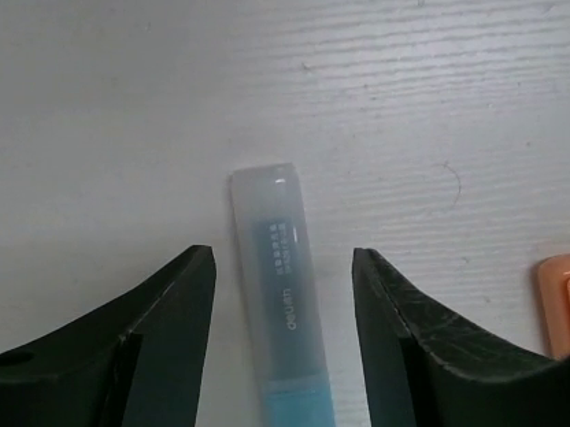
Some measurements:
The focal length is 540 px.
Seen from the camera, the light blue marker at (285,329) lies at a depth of 7.2in.
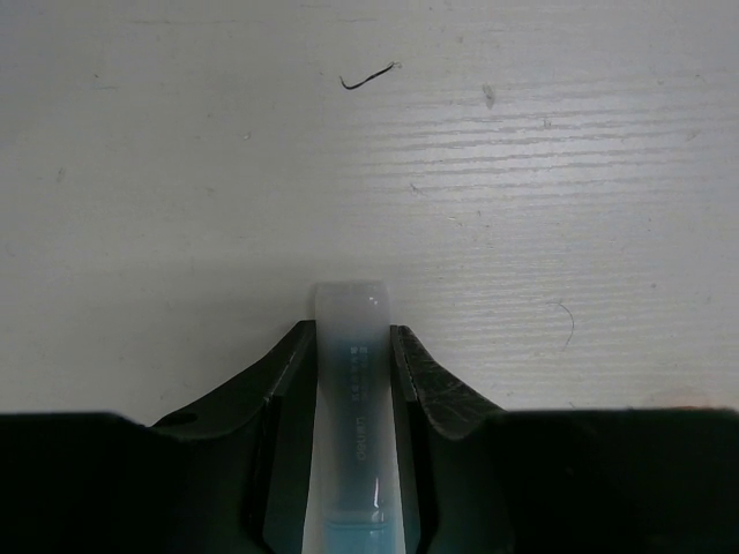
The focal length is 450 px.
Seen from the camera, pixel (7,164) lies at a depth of 5.9in.
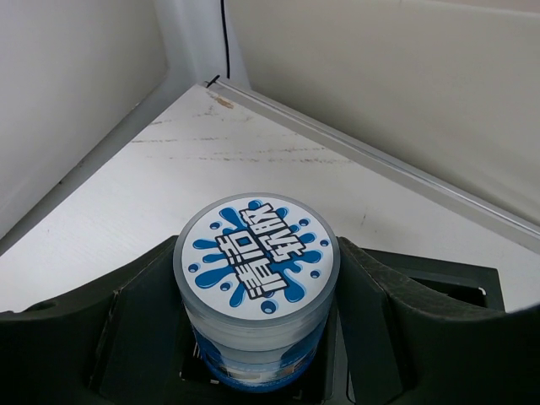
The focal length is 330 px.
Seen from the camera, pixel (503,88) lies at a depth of 11.6in.
